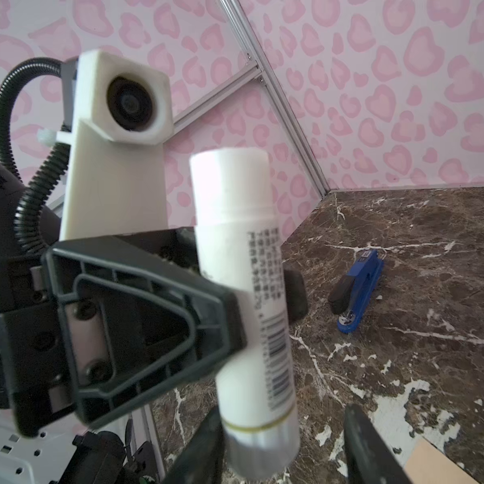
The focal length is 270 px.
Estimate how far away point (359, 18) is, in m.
0.52
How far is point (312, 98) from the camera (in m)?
0.72
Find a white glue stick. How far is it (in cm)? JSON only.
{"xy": [238, 224], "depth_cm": 7.4}
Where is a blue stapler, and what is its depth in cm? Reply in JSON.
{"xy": [351, 293], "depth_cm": 43.8}
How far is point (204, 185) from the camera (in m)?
0.07
